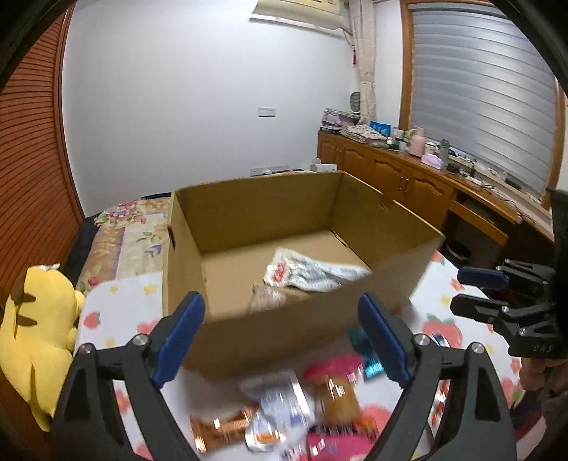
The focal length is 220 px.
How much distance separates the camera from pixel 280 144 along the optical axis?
6.808 ft

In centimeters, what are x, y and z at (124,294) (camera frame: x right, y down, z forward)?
(-25.0, 9.4, 27.0)

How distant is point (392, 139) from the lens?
5.400 ft

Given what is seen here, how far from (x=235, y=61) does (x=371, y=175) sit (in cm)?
154.7

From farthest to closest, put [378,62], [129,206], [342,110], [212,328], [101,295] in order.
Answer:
[342,110], [378,62], [129,206], [101,295], [212,328]

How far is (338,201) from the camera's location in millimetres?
415

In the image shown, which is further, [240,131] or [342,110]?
[342,110]

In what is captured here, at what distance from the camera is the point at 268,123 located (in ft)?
6.23

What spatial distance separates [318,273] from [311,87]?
7.163 feet

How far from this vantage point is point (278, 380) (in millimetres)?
196

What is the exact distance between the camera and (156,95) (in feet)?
4.31

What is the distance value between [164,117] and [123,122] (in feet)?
1.27

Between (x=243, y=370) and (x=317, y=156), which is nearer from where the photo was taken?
(x=243, y=370)

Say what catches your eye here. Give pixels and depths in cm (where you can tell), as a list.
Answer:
- teal pack (366, 355)
- pink-and-orange pack (334, 387): 16.3 cm
- copper-foil pack (217, 429)
- brownish packet (270, 298)
- yellow plush toy (39, 333)
- floral quilt (131, 231): 84.1 cm

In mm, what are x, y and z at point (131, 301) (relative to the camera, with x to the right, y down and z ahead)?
(-229, 100, 261)

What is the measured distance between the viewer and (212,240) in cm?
35.8

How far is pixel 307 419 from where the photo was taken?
157 millimetres

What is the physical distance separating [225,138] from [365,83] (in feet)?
4.77
